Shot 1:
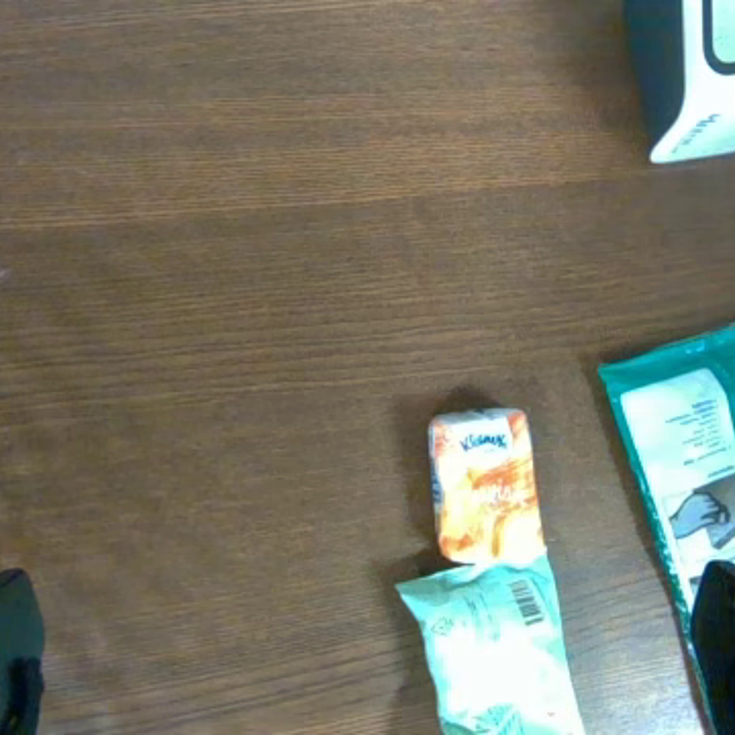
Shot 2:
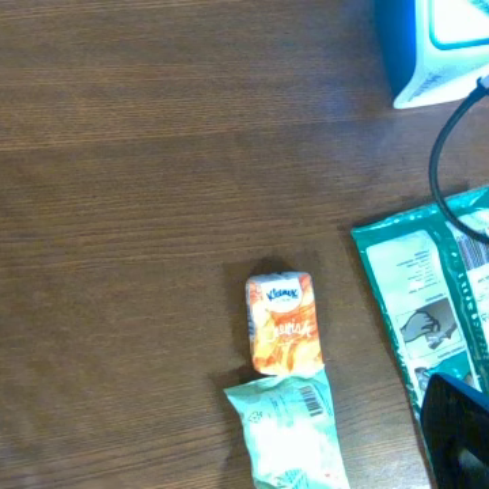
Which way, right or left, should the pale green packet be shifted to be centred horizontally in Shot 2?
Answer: Left.
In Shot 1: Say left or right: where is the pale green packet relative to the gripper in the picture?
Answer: Right.
